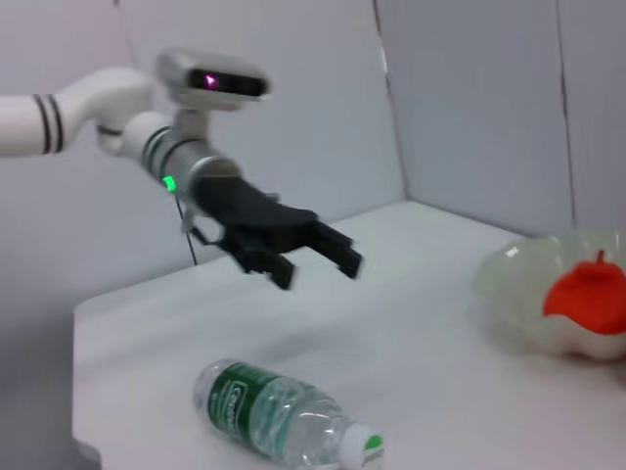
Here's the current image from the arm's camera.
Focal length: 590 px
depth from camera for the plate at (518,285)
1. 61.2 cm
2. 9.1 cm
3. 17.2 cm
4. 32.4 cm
1. 61.2 cm
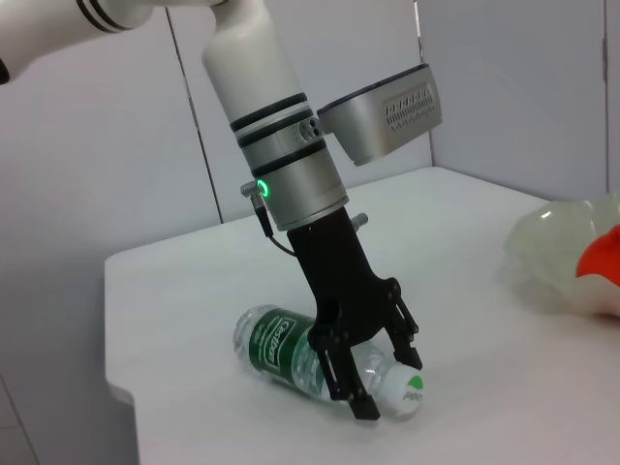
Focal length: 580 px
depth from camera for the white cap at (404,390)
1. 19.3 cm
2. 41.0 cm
2. 41.0 cm
